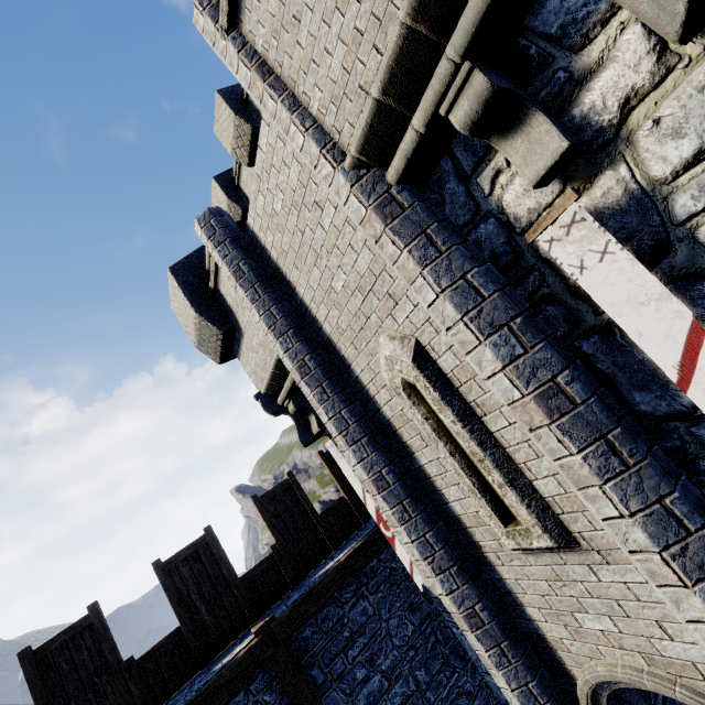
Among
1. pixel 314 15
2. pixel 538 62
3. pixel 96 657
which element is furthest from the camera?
pixel 96 657

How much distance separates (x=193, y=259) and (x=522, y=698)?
28.3 feet

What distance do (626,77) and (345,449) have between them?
459cm

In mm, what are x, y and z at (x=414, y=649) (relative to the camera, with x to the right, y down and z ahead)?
(1190, 5678, 6742)

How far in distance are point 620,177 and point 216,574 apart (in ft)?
28.0

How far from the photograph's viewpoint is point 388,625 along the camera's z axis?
679 cm

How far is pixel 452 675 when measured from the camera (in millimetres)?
6746

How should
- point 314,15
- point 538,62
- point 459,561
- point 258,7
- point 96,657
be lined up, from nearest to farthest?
point 538,62, point 314,15, point 258,7, point 459,561, point 96,657

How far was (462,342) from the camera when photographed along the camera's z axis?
9.16ft

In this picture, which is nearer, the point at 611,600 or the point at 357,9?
the point at 357,9

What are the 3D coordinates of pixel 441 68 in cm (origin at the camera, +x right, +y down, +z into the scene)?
(57, -184, 228)

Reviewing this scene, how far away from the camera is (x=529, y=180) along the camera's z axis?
2.35m

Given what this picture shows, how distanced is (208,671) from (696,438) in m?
7.60

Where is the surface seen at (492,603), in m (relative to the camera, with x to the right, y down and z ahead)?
(1.77, 3.15, 4.43)

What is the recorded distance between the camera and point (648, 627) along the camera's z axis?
313 centimetres

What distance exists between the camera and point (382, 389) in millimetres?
4762

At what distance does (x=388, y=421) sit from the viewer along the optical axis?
4.95 m

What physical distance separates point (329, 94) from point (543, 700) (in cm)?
678

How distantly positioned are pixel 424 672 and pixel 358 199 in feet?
27.1

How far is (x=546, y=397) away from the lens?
2492mm

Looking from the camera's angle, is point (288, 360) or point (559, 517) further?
point (288, 360)

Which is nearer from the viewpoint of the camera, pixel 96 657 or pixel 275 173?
pixel 275 173

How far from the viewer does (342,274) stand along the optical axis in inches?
176
